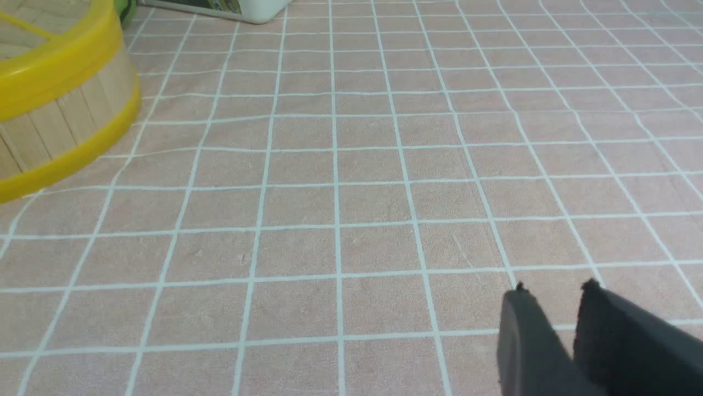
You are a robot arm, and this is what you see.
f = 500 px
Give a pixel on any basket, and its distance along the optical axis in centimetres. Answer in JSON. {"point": [55, 121], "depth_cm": 31.7}
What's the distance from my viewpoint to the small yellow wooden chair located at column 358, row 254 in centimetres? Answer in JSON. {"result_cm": null}
